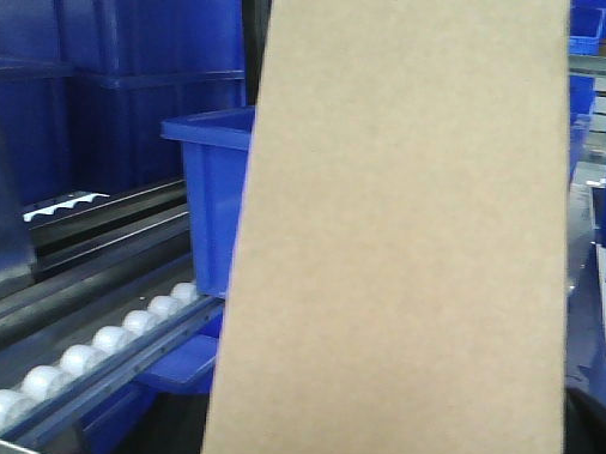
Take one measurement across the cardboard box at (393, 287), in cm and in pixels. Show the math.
Actual span ≈ 5.0 cm
Edge pixels: (230, 285), (565, 290)
Span in pixels = sqrt((565 - 230)^2 + (290 - 285)^2) = 335 px
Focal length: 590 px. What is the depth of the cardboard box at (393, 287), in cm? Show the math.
Distance from the camera = focal length * actual span / span in pixels = 590 * 5.0 / 335 = 8.8 cm
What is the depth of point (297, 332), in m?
0.088
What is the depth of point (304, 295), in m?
0.089
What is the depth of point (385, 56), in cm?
9.2
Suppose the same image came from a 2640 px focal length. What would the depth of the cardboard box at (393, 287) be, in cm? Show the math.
Distance from the camera = focal length * actual span / span in pixels = 2640 * 5.0 / 335 = 39.4 cm
